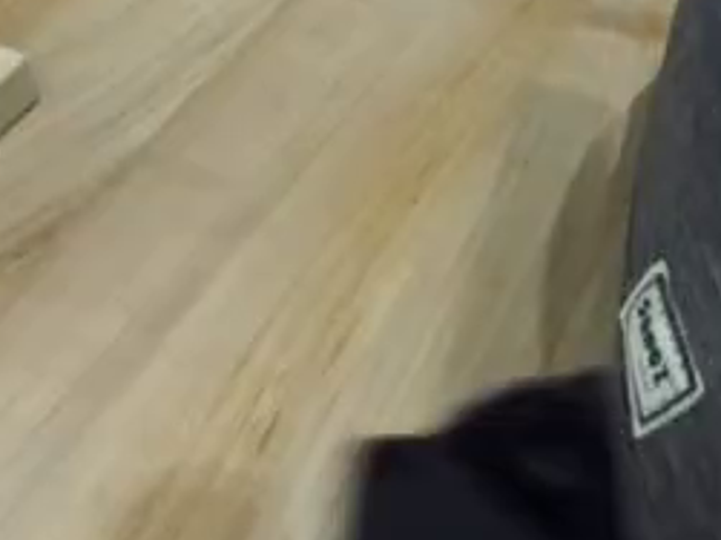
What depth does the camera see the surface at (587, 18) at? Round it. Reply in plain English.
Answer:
Its depth is about 38 cm.
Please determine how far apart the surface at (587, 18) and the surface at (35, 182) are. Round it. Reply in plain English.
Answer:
Approximately 19 cm.
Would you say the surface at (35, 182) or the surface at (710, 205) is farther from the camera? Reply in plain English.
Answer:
I think the surface at (35, 182).
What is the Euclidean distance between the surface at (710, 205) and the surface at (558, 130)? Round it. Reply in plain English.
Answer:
About 12 cm, straight-line.
